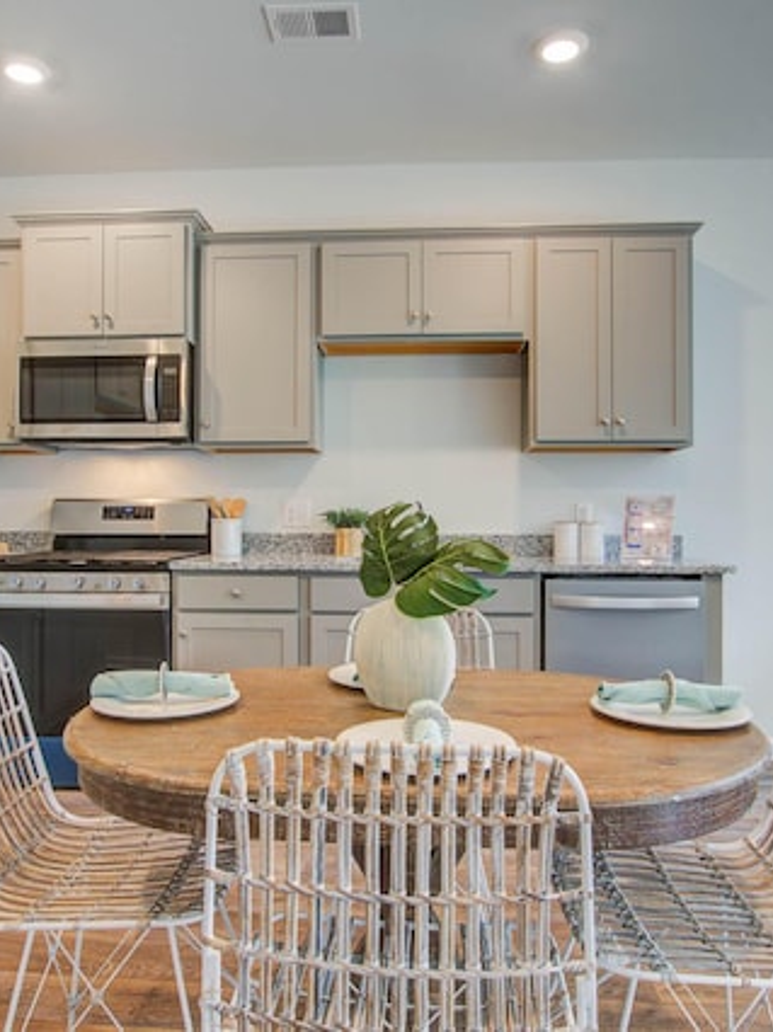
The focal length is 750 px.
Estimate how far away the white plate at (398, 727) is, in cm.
125.4
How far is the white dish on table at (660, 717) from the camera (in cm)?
135.4
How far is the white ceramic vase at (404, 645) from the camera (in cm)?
139.2
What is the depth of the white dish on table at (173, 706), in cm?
140.0
